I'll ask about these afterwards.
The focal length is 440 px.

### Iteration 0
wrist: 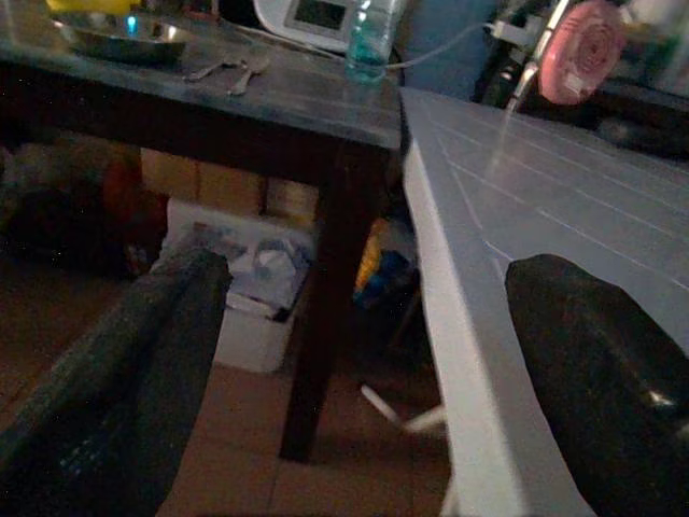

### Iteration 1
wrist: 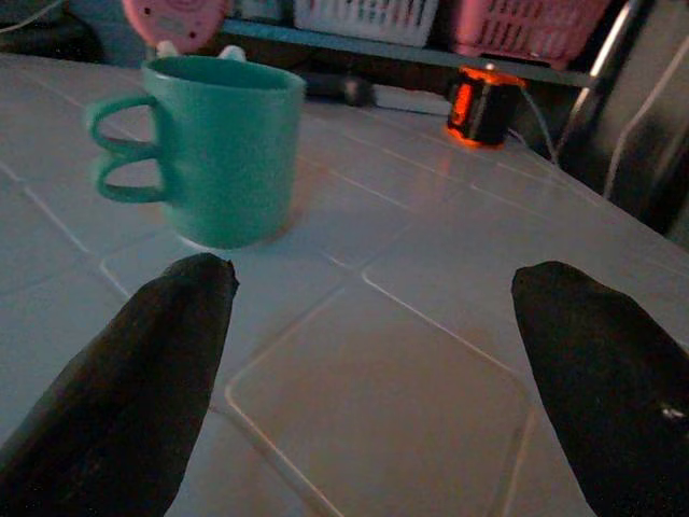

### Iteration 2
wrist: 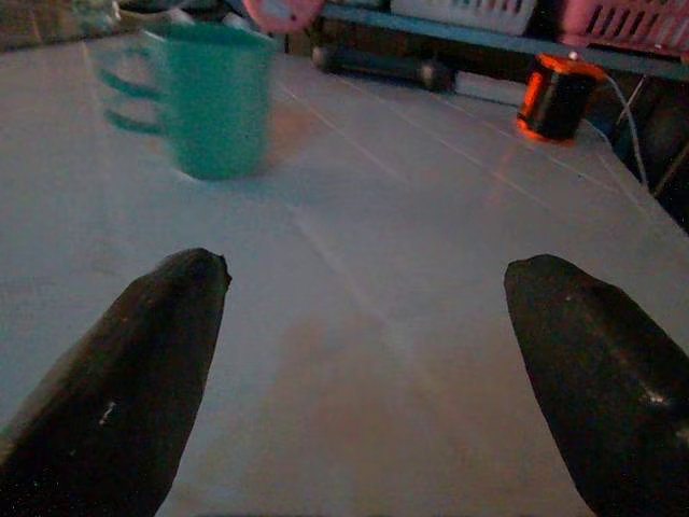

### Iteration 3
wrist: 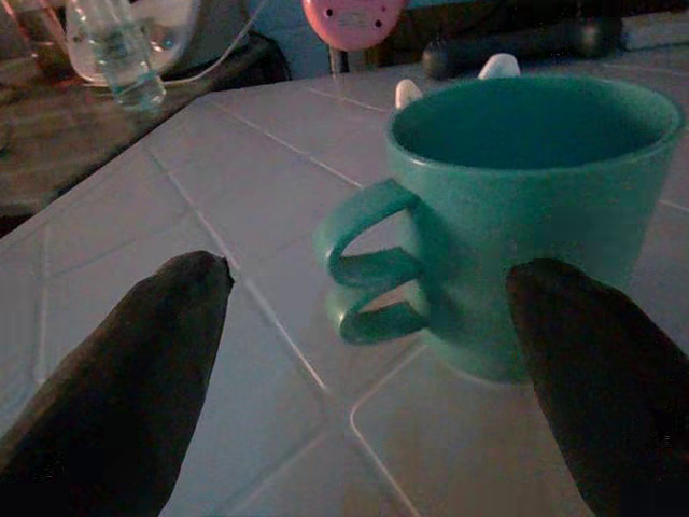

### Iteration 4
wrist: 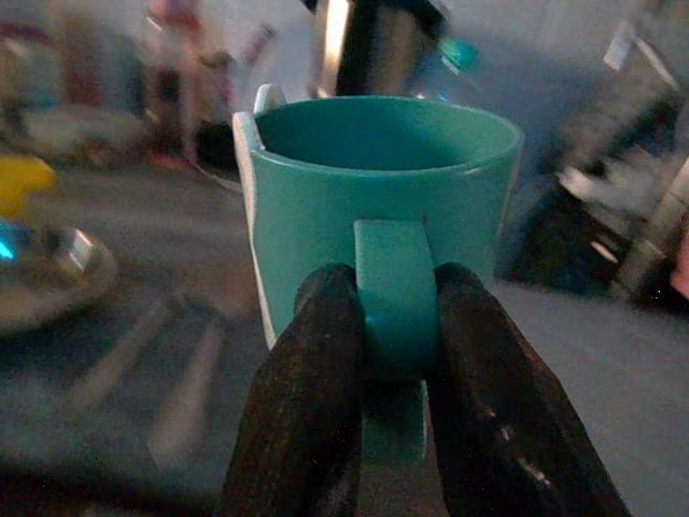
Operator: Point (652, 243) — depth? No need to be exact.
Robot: 19 inches, roughly.
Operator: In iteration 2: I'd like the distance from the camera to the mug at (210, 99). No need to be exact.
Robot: 11 inches.
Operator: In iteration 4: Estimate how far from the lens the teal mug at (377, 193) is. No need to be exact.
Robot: It's 3 inches away.
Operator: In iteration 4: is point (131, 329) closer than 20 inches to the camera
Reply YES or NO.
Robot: YES
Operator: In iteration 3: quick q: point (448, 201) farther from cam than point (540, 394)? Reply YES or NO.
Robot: YES
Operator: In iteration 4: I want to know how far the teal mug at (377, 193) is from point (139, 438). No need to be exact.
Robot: roughly 8 inches
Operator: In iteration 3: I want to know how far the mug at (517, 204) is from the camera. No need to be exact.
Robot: Around 4 inches.
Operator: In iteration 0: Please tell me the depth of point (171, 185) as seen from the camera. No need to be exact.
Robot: 41 inches from the camera.
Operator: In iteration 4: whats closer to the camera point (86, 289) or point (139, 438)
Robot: Point (139, 438) is closest.
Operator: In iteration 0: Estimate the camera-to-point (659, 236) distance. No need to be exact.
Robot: About 15 inches.
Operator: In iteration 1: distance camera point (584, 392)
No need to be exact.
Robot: Roughly 3 inches.
